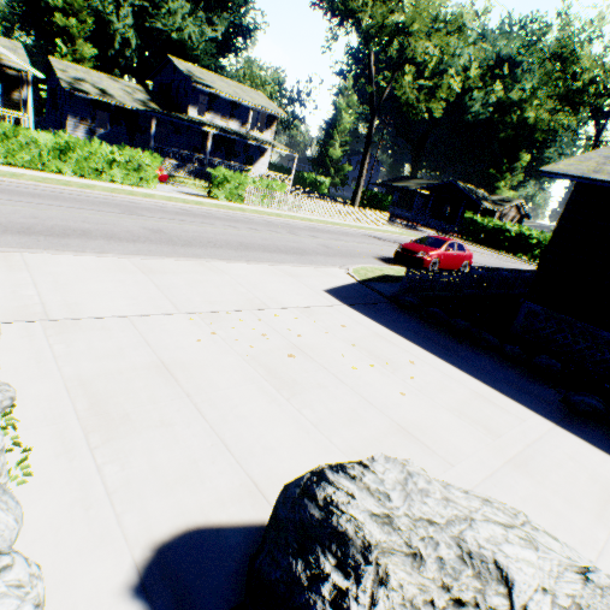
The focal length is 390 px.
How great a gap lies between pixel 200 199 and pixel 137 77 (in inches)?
1834

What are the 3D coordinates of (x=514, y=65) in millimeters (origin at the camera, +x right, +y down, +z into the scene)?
(37076, -42308, 69800)

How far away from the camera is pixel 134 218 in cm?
1400

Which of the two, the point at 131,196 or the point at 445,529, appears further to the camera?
the point at 131,196

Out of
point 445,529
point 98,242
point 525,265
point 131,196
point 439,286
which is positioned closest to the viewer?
point 445,529

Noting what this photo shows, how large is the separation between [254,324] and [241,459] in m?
3.77

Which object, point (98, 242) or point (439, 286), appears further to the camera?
point (439, 286)

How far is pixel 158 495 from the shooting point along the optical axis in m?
3.47

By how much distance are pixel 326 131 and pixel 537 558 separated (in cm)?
7094

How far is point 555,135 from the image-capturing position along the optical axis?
71930mm

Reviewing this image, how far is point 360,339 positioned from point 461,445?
328cm

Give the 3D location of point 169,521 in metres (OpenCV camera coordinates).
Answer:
(-1.17, 1.87, 3.25)

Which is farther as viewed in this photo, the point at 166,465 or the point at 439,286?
the point at 439,286

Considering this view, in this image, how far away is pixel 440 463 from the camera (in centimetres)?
492

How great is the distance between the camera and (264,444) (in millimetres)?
4452

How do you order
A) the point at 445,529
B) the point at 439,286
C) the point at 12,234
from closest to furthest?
the point at 445,529, the point at 12,234, the point at 439,286

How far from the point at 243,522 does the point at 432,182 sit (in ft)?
233

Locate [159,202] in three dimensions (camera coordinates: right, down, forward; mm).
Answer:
(-6933, -4833, 18437)

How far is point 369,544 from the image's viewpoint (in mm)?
2263

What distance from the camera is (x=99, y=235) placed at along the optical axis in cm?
1083

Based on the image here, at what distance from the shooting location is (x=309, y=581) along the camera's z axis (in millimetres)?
2187

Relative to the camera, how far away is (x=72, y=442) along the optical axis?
381 centimetres

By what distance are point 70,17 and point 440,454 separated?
184 ft
